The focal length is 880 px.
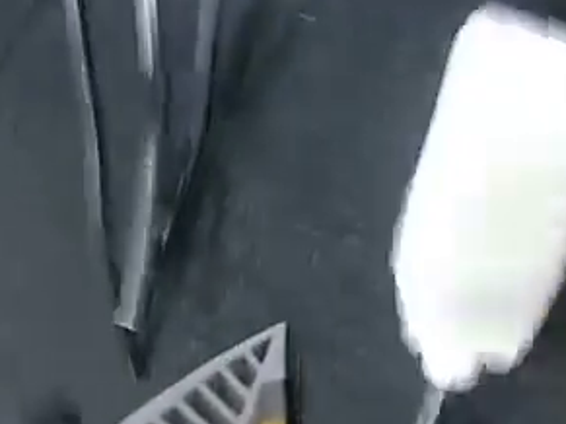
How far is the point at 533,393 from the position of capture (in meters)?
0.147

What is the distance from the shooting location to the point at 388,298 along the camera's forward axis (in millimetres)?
170

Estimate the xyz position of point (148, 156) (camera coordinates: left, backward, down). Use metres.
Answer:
(0.030, -0.203, -0.013)

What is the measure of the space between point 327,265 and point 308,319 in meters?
0.013

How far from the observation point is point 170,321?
8.54 inches

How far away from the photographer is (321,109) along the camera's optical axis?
0.604 feet

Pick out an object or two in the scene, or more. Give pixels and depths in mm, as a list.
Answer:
- white socket block (518,177): 117 mm

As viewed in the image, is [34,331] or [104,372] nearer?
[104,372]

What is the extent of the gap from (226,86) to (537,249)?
0.104 metres

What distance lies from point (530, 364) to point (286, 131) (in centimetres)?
7.4

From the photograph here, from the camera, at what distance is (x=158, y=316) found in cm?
22.0

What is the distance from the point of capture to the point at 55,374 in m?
0.252

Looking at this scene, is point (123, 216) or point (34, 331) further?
point (34, 331)

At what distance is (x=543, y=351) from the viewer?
146 mm

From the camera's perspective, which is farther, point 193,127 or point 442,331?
point 193,127

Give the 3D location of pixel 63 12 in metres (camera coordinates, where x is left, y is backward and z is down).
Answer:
(0.062, -0.258, -0.057)

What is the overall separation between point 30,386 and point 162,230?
0.079 m

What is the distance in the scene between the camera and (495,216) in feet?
0.394
